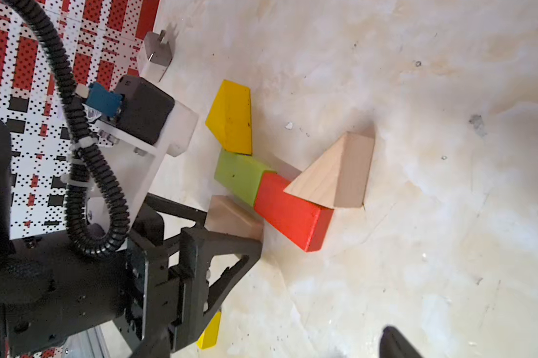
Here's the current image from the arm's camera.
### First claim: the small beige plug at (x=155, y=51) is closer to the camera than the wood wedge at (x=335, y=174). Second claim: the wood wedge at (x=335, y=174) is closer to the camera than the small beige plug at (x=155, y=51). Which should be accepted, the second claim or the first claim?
The second claim

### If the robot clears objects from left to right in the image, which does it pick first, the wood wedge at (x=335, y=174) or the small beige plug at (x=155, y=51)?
The small beige plug

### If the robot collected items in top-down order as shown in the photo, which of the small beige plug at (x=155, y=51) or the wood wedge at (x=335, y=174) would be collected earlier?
The small beige plug

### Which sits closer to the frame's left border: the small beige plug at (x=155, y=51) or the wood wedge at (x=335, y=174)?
The small beige plug

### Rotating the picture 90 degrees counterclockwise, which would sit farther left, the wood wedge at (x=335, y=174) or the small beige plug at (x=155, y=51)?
The small beige plug

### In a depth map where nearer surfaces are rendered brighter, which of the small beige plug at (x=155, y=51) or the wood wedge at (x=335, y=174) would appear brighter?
The wood wedge

